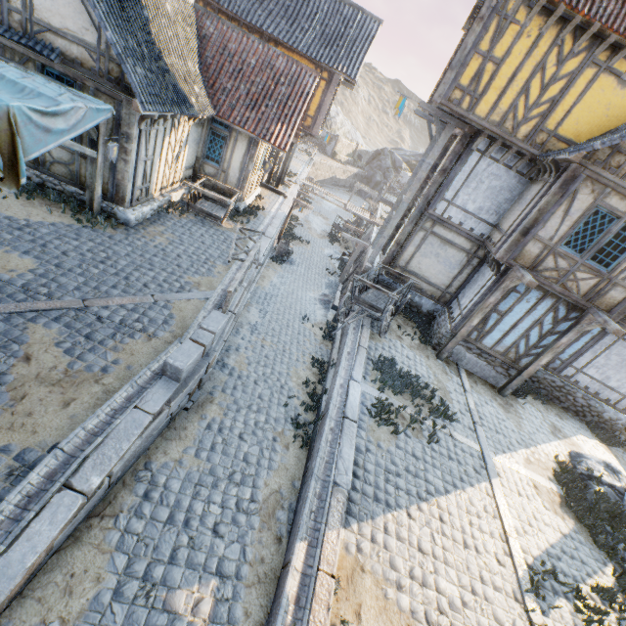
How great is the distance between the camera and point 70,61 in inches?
319

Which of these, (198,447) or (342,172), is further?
(342,172)

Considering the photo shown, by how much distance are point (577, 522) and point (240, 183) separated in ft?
53.0

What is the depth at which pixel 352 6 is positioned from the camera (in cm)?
1609

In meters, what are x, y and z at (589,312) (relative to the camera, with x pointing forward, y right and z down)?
(9.60, 8.48, -0.02)

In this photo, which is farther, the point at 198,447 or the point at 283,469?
the point at 283,469

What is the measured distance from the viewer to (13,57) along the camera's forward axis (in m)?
7.93

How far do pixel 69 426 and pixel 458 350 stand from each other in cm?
1157

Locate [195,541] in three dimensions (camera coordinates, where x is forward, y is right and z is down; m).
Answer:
(4.82, -1.81, 3.51)

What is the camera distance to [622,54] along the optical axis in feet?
27.5

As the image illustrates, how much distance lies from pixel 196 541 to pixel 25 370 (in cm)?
396

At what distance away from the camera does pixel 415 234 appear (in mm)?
12375

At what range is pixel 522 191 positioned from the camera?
10.9 meters

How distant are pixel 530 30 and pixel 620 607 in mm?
14073

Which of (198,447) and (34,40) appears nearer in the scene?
(198,447)

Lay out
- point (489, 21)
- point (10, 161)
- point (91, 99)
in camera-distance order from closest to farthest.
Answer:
point (10, 161)
point (91, 99)
point (489, 21)

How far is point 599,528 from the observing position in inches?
307

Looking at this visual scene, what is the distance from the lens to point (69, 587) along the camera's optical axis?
3.83 m

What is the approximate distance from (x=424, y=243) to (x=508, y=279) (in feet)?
11.8

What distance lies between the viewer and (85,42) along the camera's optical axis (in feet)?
25.9

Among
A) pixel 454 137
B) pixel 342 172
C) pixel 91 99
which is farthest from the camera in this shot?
pixel 342 172

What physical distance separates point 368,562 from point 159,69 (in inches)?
510

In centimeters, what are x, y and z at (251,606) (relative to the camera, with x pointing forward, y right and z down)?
(442, -86, 415)
